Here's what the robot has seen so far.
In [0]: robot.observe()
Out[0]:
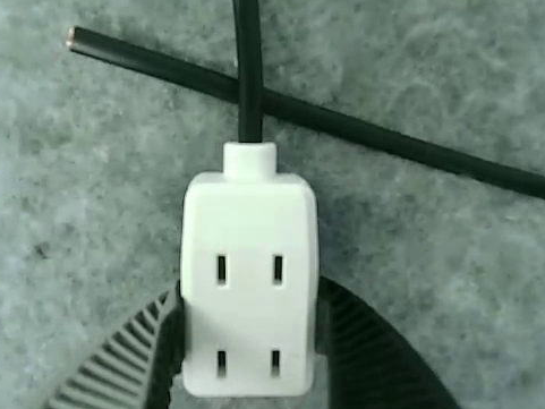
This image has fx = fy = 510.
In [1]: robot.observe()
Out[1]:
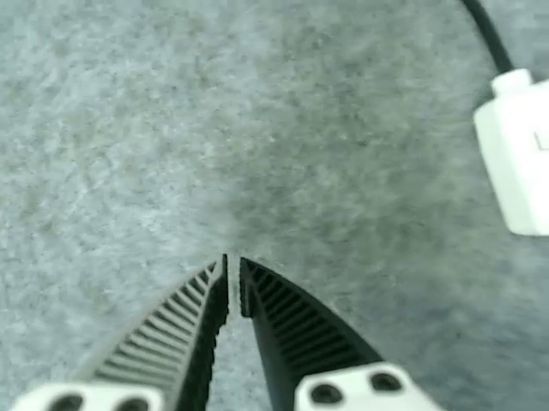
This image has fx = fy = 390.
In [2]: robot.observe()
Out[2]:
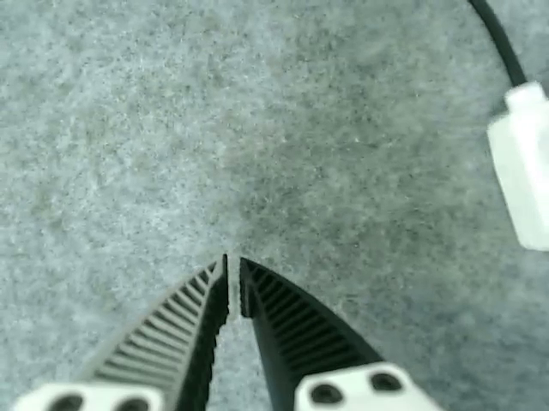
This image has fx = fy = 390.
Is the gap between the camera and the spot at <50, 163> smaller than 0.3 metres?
Yep.
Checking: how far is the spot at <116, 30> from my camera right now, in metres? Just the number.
0.159
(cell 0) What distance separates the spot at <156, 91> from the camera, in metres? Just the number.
0.114
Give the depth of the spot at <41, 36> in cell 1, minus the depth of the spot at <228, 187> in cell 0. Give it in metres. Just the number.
0.055
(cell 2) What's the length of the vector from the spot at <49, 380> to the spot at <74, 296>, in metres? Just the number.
0.036
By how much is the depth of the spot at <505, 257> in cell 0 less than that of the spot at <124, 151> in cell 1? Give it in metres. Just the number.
0.023
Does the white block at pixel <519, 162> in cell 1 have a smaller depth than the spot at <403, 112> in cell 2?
Yep.
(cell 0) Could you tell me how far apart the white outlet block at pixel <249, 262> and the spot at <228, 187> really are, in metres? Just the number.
0.016
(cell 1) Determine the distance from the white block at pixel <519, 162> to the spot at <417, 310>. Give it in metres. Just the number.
0.063
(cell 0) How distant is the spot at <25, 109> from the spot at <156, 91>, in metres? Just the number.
0.029
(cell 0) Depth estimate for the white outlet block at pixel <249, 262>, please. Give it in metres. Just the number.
0.107
